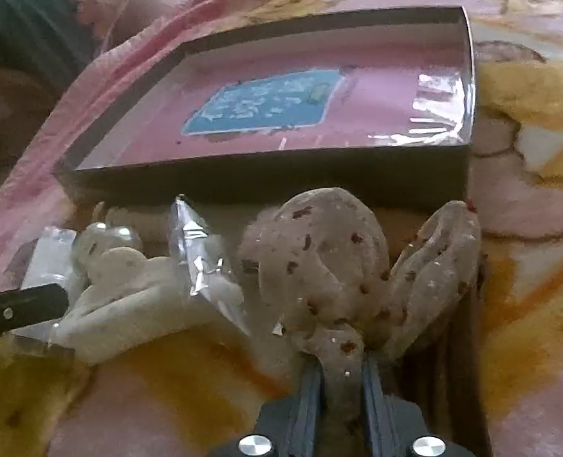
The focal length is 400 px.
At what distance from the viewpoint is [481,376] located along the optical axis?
4.77 inches

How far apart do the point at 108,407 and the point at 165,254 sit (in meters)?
0.093

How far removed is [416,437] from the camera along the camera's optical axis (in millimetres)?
75

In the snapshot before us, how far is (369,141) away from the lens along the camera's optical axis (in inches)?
9.10

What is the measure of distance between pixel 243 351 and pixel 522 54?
0.324m

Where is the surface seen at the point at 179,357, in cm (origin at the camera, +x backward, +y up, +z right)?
(-16.5, -5.6, -4.7)

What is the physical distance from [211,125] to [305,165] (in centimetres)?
14.8

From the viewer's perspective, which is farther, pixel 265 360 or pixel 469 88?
pixel 469 88

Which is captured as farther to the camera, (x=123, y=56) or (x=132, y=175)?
(x=123, y=56)

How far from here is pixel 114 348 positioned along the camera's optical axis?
169 millimetres

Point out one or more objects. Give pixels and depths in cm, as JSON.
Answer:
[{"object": "speckled fabric bow", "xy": [338, 268], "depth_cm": 12.3}]

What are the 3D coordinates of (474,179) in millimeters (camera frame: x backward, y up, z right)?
(-193, 29, 102)

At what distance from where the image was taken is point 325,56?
0.344m

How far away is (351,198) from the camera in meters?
0.135

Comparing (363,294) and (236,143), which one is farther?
(236,143)

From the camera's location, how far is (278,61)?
365 mm

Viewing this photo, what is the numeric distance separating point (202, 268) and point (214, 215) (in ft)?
0.295

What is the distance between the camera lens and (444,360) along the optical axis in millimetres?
120
